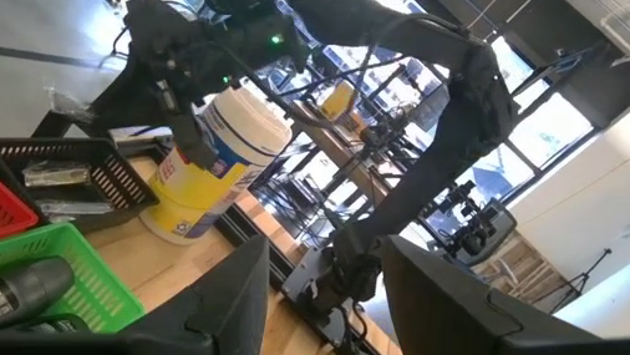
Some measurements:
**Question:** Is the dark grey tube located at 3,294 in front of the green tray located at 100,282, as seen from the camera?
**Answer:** yep

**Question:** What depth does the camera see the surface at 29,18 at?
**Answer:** 233.4 centimetres or so.

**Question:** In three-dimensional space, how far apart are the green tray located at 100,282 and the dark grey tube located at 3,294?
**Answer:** Approximately 7.5 centimetres.

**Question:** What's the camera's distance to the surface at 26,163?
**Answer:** I'd estimate 40.7 centimetres.

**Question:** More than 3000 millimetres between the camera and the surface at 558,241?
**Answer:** yep

